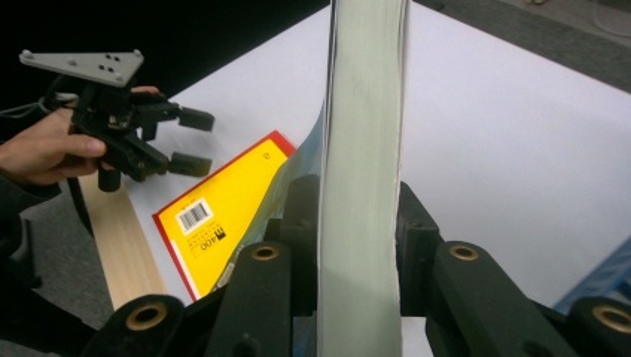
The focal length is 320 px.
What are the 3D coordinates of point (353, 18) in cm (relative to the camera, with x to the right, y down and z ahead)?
(0.9, -3.6, 7.2)

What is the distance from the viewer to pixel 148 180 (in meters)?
0.407

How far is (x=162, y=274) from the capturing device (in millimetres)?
330

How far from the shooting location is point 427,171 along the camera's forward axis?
13.21 inches

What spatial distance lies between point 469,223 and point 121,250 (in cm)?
38.2

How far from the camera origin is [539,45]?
4.205 feet

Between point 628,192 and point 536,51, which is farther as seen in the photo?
point 536,51

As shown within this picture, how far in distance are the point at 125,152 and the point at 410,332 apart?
295 millimetres

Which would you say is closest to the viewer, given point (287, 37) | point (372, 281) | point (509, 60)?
point (372, 281)

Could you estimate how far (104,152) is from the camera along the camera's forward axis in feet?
1.001

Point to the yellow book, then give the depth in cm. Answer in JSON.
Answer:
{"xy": [223, 208], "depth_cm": 32.6}

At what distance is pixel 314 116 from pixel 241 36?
328 mm

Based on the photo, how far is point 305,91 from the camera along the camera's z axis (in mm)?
441

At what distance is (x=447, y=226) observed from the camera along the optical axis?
0.300 meters

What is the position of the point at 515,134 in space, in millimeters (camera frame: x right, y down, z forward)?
(211, -47, 339)

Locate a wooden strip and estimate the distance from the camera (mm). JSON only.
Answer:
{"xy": [122, 246], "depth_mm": 382}

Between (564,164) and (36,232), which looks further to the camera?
(36,232)

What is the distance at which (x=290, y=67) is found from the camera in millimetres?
475
